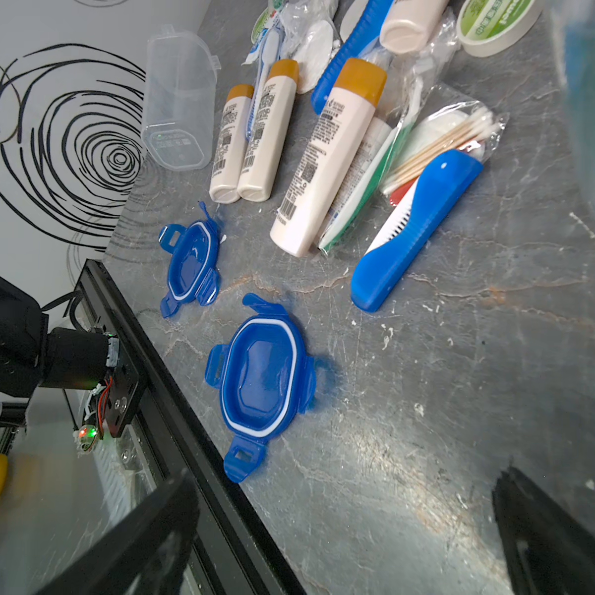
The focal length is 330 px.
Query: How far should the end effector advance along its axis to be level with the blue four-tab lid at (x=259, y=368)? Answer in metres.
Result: Approximately 0.135 metres.
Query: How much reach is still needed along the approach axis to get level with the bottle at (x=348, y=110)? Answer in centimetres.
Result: Approximately 16.1 centimetres.
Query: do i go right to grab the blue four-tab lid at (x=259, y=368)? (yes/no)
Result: No.
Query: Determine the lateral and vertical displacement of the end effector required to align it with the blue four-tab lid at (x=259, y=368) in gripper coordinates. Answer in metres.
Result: Left: 0.067 metres, down: 0.067 metres.
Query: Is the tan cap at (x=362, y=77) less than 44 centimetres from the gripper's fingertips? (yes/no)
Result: Yes.
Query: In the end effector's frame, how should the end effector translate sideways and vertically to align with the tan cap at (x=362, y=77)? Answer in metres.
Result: Right: 0.007 metres, up: 0.108 metres.
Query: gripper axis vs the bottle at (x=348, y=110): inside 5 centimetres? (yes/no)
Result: No.
